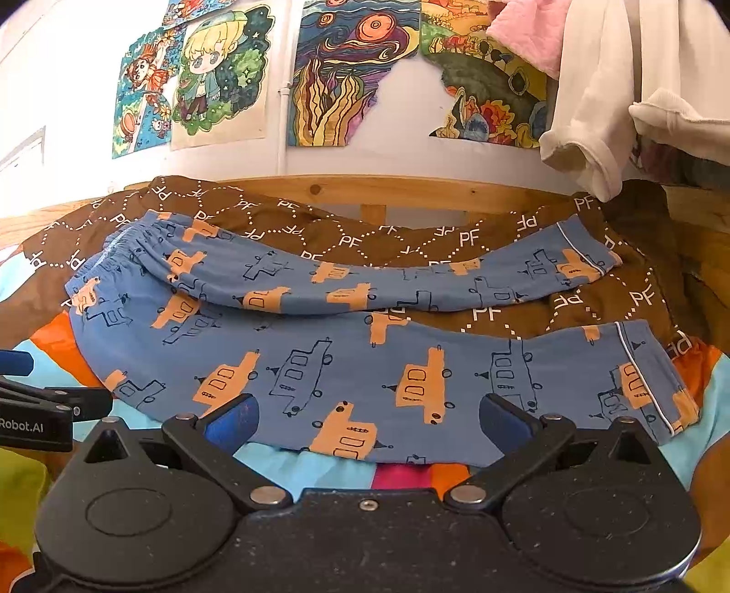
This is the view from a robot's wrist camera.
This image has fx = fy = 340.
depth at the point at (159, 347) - 300 mm
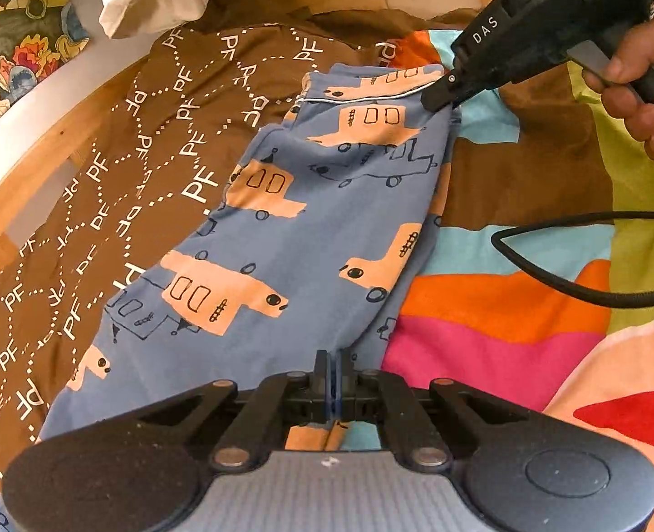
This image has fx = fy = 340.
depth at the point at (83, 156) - 390 mm
